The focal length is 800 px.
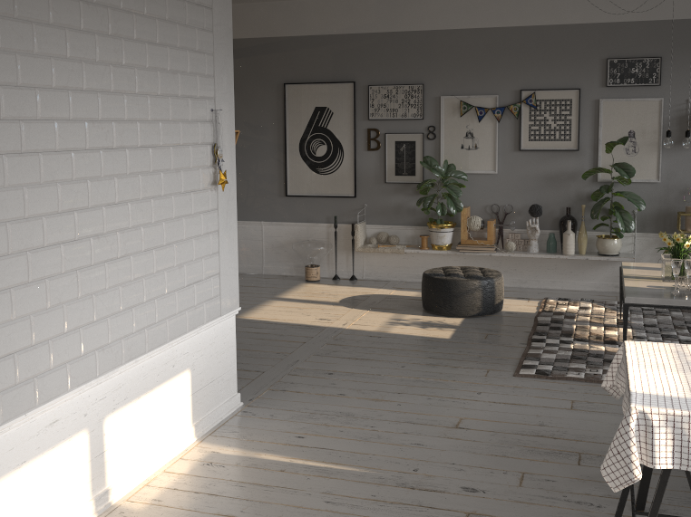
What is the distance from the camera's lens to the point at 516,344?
19.9ft

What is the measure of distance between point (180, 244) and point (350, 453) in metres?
1.36

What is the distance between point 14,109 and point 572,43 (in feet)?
20.0

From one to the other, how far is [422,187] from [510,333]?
209 centimetres

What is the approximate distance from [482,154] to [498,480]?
15.9 feet

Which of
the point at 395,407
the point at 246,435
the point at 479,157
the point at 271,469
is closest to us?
the point at 271,469

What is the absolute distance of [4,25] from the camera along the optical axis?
2786 millimetres

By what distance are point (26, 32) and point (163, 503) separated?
2.06 m

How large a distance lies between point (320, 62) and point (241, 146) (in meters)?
1.30

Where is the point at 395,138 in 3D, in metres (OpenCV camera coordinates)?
(0.53, -1.27, 8.37)

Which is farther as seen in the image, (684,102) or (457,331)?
(684,102)

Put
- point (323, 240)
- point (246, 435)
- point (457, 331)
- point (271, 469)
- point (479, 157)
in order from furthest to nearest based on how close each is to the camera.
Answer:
point (323, 240), point (479, 157), point (457, 331), point (246, 435), point (271, 469)

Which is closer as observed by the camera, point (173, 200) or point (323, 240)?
point (173, 200)

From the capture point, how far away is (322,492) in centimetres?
369

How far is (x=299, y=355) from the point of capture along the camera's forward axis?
5.85m

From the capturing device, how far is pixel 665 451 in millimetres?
2454

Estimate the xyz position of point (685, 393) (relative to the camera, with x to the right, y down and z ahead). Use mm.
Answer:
(1090, 433, 2586)

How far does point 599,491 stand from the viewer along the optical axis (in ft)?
12.0

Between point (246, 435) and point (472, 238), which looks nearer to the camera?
point (246, 435)

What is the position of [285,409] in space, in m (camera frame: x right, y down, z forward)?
(-0.35, 0.88, 4.75)

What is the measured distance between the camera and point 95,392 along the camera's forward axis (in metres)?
3.46

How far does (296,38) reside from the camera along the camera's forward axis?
8543 millimetres

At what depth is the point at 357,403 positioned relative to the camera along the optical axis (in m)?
4.84
